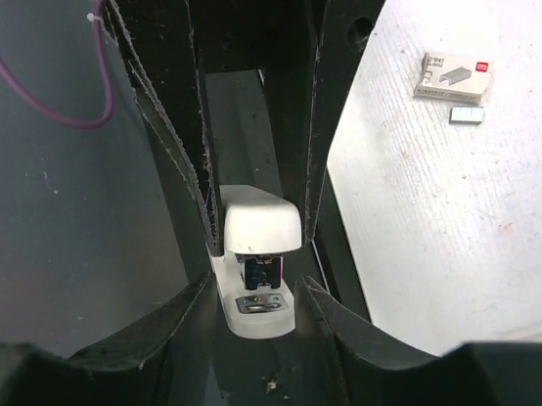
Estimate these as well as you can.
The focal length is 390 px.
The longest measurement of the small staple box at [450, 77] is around 50 mm.
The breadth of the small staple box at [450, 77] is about 33 mm.
